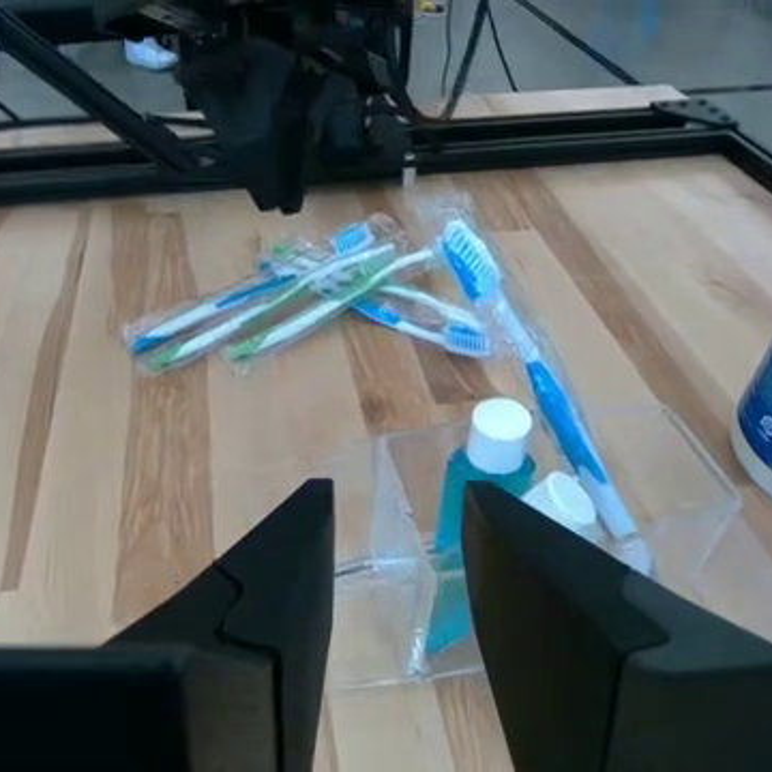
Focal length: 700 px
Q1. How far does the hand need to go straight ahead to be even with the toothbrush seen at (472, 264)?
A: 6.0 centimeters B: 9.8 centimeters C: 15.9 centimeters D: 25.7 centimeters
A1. C: 15.9 centimeters

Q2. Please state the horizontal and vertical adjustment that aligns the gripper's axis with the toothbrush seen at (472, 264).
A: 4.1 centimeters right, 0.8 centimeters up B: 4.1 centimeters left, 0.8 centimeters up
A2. A: 4.1 centimeters right, 0.8 centimeters up

